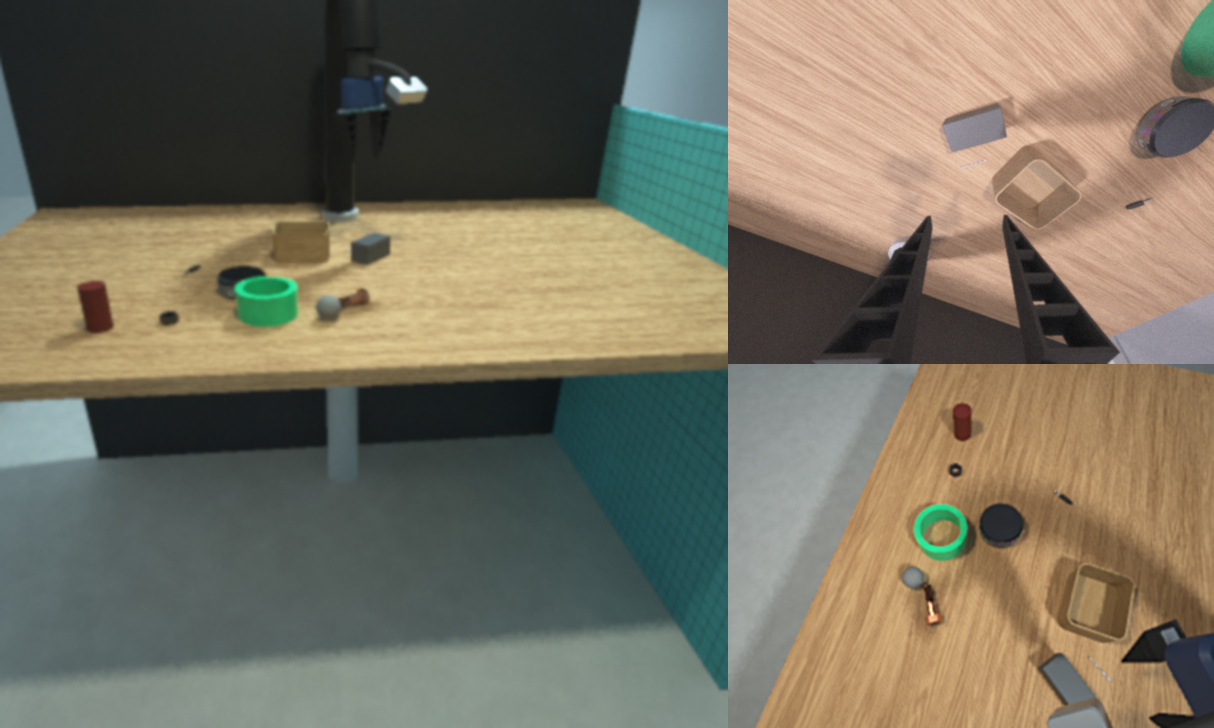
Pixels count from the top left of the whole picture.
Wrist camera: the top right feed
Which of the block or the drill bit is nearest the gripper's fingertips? the block
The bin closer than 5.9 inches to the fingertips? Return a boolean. false
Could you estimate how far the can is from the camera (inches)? 10.6 inches
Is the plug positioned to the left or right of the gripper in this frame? right
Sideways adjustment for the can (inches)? 11.5 inches to the right
